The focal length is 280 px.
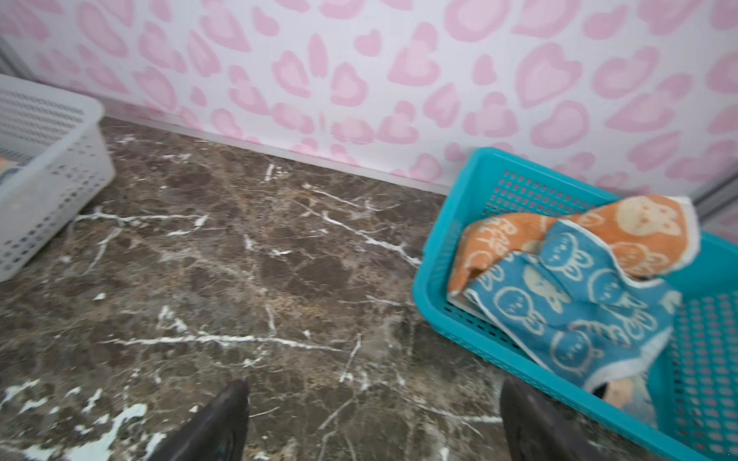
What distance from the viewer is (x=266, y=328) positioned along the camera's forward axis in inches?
13.66

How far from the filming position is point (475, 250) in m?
0.377

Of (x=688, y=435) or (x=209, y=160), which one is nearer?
(x=688, y=435)

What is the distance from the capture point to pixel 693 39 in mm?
291

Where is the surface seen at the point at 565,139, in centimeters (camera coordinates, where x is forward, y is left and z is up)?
(40.2, -28.6, 12.3)

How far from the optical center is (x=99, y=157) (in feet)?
1.349

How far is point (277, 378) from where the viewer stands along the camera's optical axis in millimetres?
319

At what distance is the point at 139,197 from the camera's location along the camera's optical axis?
44.2cm

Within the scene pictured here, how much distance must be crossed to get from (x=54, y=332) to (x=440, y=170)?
1.836 ft

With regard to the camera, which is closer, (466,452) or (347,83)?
(466,452)

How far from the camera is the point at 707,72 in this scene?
307 millimetres

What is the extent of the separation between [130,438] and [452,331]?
0.334 m

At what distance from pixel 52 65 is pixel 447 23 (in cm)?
69.5

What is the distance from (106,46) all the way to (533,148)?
700 millimetres

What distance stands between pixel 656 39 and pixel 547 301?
0.978 ft

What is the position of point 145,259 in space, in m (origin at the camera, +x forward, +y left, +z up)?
(0.387, 0.303, -0.037)

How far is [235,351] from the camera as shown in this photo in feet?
1.086

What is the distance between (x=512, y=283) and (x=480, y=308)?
5.6 cm

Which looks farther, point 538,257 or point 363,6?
point 538,257

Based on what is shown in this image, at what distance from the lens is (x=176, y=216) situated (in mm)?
427

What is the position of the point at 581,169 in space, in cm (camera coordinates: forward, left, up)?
(43.0, -33.0, 8.9)
